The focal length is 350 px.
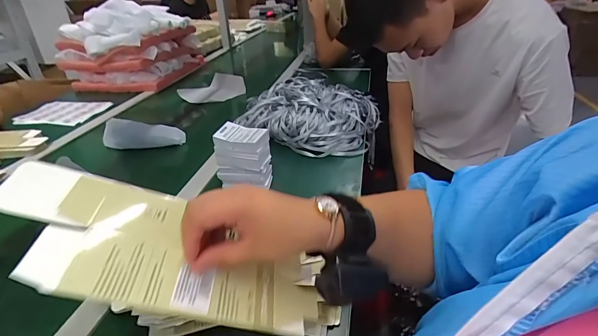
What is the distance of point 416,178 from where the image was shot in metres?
0.418

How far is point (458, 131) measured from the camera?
91.9 centimetres

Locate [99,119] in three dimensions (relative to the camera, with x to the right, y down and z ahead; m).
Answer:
(-0.614, -0.150, 1.085)

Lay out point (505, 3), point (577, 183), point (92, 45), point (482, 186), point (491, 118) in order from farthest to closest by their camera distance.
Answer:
point (92, 45) → point (491, 118) → point (505, 3) → point (482, 186) → point (577, 183)

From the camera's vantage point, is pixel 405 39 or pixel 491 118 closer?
pixel 405 39

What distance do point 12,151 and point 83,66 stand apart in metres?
0.617

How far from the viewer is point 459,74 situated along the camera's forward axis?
821mm

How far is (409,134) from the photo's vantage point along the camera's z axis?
1041 mm

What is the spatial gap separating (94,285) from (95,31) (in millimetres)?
1320

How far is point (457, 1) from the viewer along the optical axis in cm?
66.5

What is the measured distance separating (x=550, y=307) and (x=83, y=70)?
1.593m

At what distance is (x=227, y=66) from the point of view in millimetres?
1963

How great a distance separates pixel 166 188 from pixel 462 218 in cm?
81.9

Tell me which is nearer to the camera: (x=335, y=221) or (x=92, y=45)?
(x=335, y=221)

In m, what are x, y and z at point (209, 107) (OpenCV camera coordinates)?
(-0.307, -0.208, 1.202)

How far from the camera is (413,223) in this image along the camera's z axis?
35.9cm

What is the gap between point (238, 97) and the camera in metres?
1.216

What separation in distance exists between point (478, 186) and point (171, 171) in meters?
0.796

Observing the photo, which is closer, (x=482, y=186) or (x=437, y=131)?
(x=482, y=186)

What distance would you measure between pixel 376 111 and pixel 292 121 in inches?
11.83

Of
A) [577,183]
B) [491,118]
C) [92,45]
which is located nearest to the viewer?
[577,183]

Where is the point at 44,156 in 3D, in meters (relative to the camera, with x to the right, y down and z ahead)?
(-0.617, -0.028, 0.854)

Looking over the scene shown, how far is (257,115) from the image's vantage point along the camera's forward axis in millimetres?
923
